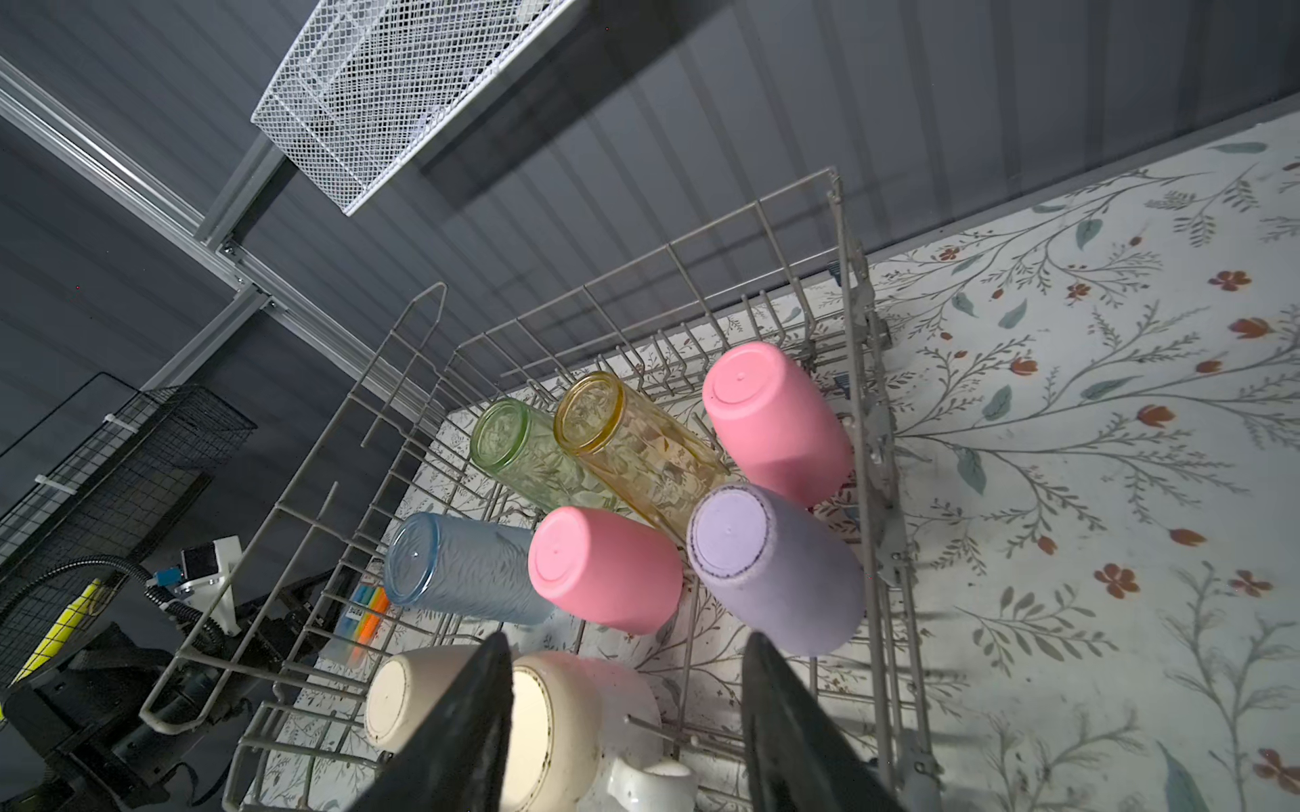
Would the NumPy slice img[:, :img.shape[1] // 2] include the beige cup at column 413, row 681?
Yes.

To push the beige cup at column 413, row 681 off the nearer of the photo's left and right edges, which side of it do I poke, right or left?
Right.

